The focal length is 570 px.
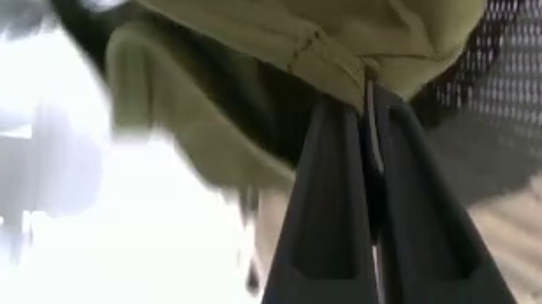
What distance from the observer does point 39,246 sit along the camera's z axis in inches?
24.41

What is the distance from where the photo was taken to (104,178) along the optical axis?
623 millimetres

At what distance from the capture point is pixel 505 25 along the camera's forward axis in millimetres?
570

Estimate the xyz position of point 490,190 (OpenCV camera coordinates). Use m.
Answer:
(0.169, 0.030, 0.432)

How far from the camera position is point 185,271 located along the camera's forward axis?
0.68m

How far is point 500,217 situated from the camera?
0.39 metres

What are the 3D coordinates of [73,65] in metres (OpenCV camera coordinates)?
(-0.198, -0.088, 0.583)

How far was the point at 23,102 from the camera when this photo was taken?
1.893 ft

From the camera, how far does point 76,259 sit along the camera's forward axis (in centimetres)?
63.6

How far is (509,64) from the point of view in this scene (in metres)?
0.54

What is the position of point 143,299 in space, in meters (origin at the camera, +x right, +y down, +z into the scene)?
(-0.144, 0.167, 0.673)

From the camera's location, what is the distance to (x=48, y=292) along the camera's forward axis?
2.086ft
